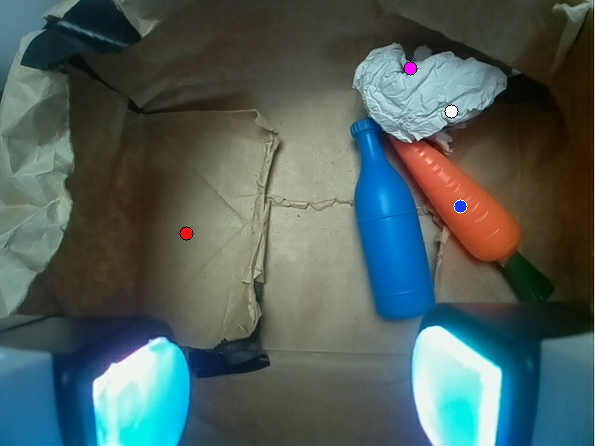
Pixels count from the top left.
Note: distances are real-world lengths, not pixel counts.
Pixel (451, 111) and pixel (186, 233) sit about 16.4 centimetres from each other.
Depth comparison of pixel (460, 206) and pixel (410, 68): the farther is pixel (460, 206).
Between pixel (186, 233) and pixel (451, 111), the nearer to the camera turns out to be pixel (451, 111).
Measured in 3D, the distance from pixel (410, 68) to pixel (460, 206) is 7.5 centimetres.
